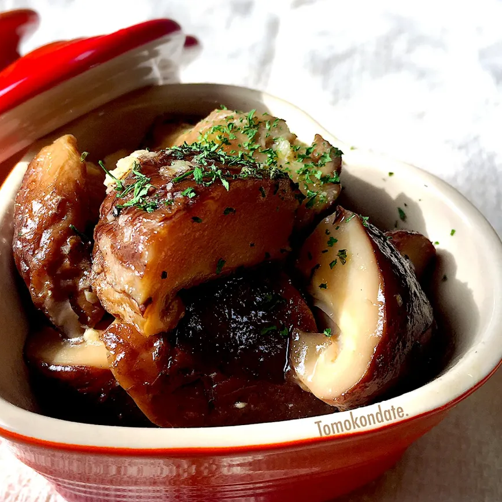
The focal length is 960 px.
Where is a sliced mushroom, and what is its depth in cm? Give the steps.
Location: (357, 313)
Edge pixels: (354, 406), (359, 217)
Apparent span = sqrt((359 - 354)^2 + (406 - 217)^2) = 189 px
True span ≈ 3.9 cm
Depth = focal length * true span / apparent span = 960 * 3.9 / 189 = 19.8 cm
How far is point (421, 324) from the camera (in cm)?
20.3
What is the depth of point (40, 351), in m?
0.212
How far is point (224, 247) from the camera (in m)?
0.197
